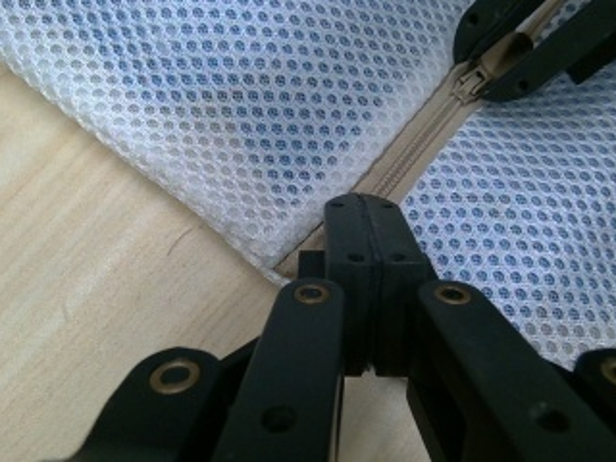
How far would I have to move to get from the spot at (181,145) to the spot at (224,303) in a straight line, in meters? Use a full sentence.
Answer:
The distance from the spot at (181,145) to the spot at (224,303) is 0.044 meters.
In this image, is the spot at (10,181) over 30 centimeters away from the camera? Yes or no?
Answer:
no
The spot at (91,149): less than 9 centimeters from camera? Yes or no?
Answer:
no
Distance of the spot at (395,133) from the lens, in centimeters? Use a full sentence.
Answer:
The distance from the camera to the spot at (395,133) is 11.1 centimeters.
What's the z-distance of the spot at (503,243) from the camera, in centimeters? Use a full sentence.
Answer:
Seen from the camera, the spot at (503,243) lies at a depth of 10.1 centimeters.
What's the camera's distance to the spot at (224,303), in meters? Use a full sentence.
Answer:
The spot at (224,303) lies at roughly 0.111 meters from the camera.
